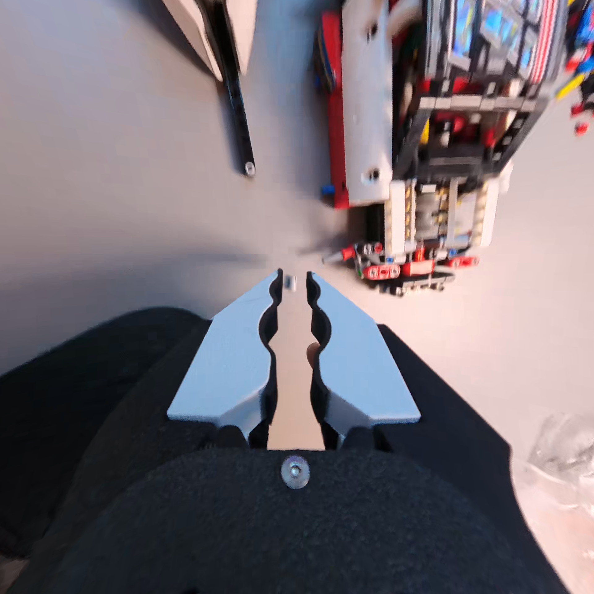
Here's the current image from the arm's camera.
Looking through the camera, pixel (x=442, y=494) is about 0.047 metres away.
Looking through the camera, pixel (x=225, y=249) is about 0.166 metres away.
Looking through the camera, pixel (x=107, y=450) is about 0.056 metres away.
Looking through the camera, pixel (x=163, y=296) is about 0.163 metres away.
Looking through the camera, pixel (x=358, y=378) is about 0.073 metres away.
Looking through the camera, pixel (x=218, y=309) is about 0.172 metres away.
